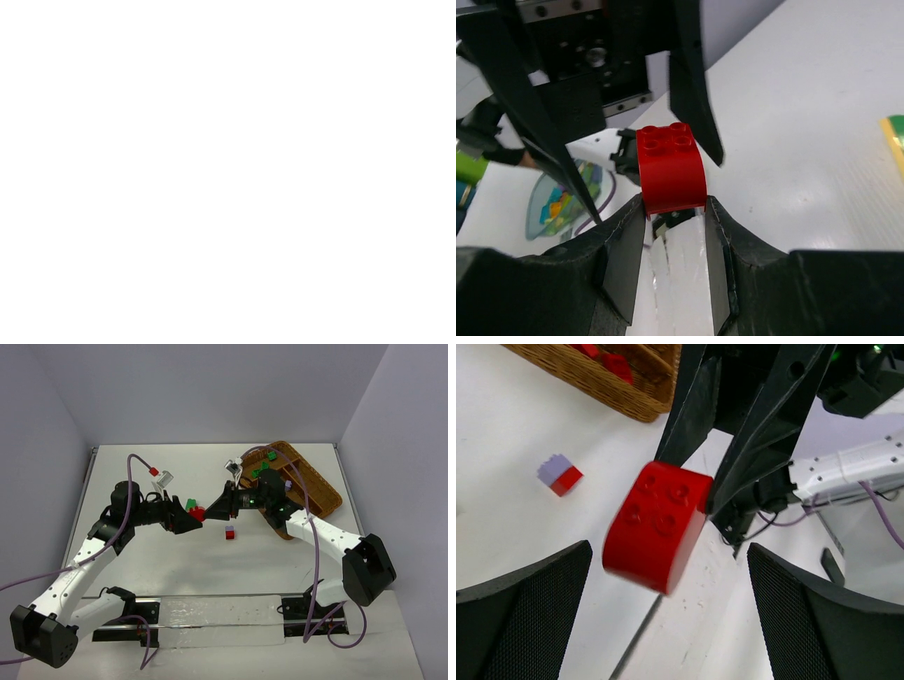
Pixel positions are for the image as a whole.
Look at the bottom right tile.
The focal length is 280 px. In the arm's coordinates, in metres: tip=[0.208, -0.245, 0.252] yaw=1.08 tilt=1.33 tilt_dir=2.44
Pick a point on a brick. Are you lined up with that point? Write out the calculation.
Brick: at (659, 525)
Spot straight below the gripper: (544, 583)
Error right in the picture ~ -0.026 m (measured parallel to the ground, though from here the point appears right of the landing spot)
Error up in the picture ~ 0.000 m
Picture right, in the arm's axes = (cos(yaw), sin(yaw)) = (cos(1.08), sin(1.08)) = (0.471, 0.882)
Picture up, in the arm's axes = (-sin(yaw), cos(yaw)) = (-0.882, 0.471)
Move = error right * picture right + error up * picture up = -0.026 * (0.471, 0.882) + 0.000 * (-0.882, 0.471) = (-0.012, -0.023) m
Target = tip + move = (0.208, -0.245) + (-0.012, -0.023) = (0.196, -0.268) m
Length of the move = sqrt((-0.012)**2 + (-0.023)**2) = 0.026 m
Lined up (within 0.02 m)? 0.026 >= 0.02, so no
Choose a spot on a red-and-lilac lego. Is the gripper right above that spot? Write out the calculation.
Red-and-lilac lego: at (559, 475)
Spot straight below the gripper: (544, 583)
Error right in the picture ~ -0.014 m (measured parallel to the ground, though from here the point appears right of the landing spot)
Error up in the picture ~ 0.125 m
Picture right, in the arm's axes = (cos(yaw), sin(yaw)) = (cos(1.08), sin(1.08)) = (0.471, 0.882)
Picture up, in the arm's axes = (-sin(yaw), cos(yaw)) = (-0.882, 0.471)
Move = error right * picture right + error up * picture up = -0.014 * (0.471, 0.882) + 0.125 * (-0.882, 0.471) = (-0.117, 0.047) m
Target = tip + move = (0.208, -0.245) + (-0.117, 0.047) = (0.091, -0.198) m
Length of the move = sqrt((-0.117)**2 + 0.047**2) = 0.126 m
Lined up (within 0.02 m)? 0.126 >= 0.02, so no
